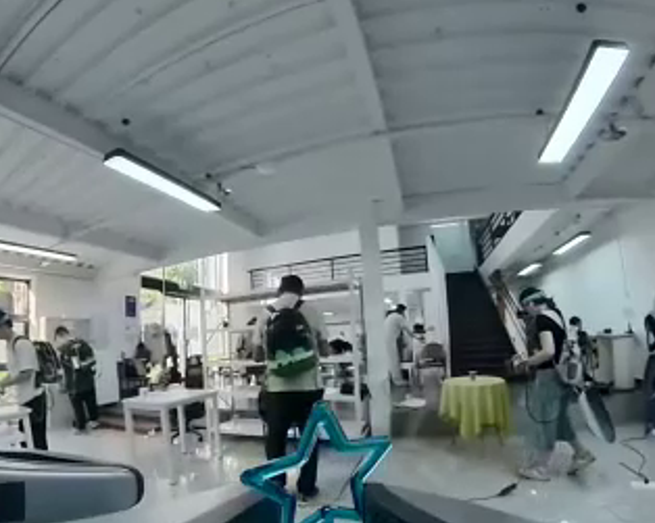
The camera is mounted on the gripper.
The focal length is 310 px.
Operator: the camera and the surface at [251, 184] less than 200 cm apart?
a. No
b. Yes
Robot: a
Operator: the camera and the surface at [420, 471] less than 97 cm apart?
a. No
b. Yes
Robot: a
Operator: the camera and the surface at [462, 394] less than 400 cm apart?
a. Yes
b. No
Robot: a
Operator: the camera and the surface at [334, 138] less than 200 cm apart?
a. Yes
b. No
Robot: b
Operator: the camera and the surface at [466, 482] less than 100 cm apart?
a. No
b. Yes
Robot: a
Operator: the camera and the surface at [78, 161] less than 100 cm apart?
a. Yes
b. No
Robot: b
